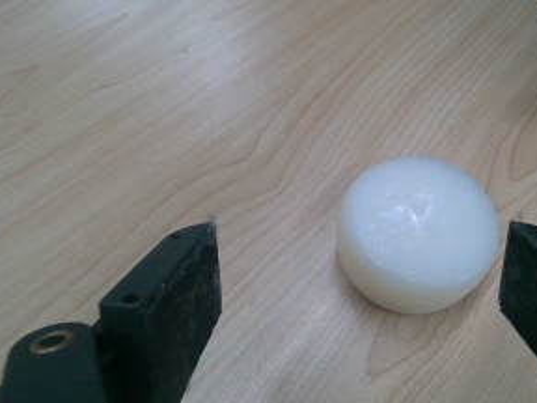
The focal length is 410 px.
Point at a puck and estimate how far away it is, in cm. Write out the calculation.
Location: (418, 230)
Endpoints: (338, 236), (498, 236)
Apparent span = 498 - 338 = 160 px
Actual span ≈ 6.3 cm
Depth = focal length * actual span / apparent span = 410 * 6.3 / 160 = 16.1 cm
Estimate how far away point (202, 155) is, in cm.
22.1
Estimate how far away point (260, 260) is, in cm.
19.1
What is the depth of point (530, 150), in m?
0.220
